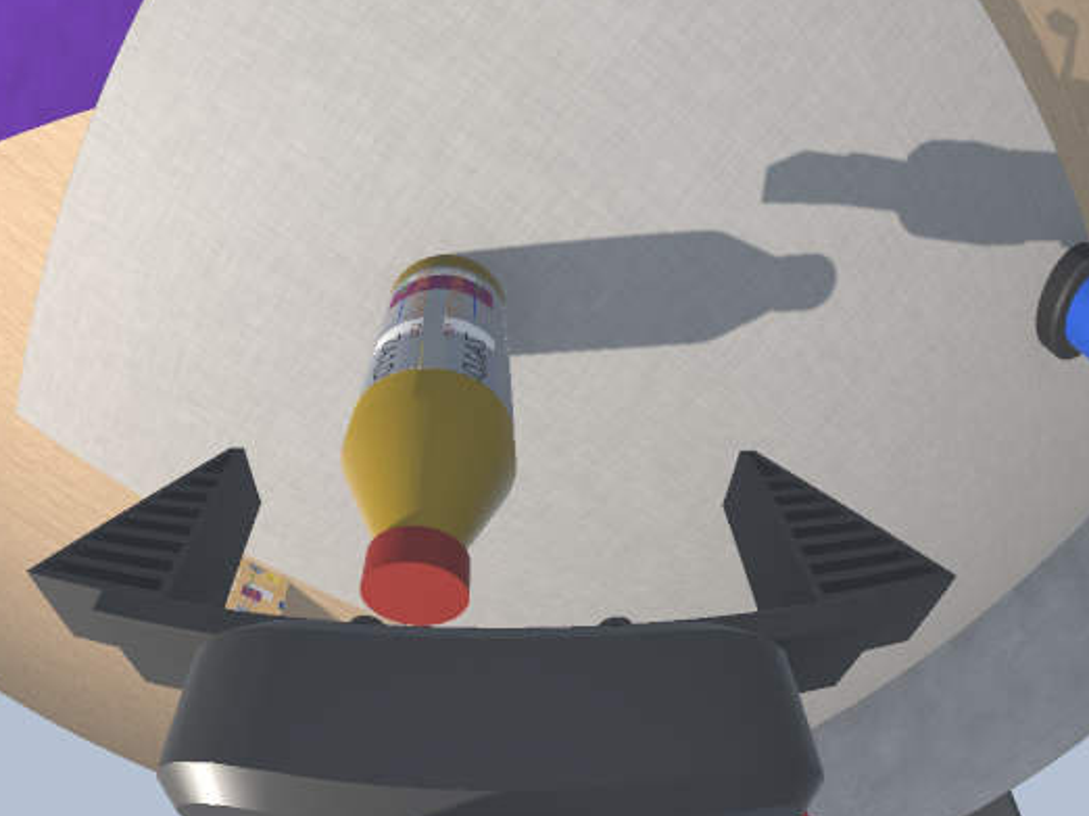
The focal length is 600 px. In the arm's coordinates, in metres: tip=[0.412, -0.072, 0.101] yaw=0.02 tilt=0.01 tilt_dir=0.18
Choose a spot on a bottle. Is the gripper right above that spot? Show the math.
Bottle: pixel (432, 437)
Going straight down, the gripper lands at: (488, 224)
Offset right in the image: about -0.017 m
Offset up in the image: about -0.022 m
Image right, in the arm's axes = (cos(yaw), sin(yaw)) = (cos(0.02), sin(0.02)) = (1.000, 0.020)
Image up, in the arm's axes = (-sin(yaw), cos(yaw)) = (-0.020, 1.000)
Move = offset right * image right + offset up * image up = -0.017 * (1.000, 0.020) + (-0.022) * (-0.020, 1.000) = (-0.017, -0.022) m
Goal = tip + move = (0.412, -0.072) + (-0.017, -0.022) = (0.395, -0.094) m
Length of the move = sqrt((-0.017)^2 + (-0.022)^2) = 0.028 m
Lined up (within 0.02 m)? 0.028 >= 0.02, so no
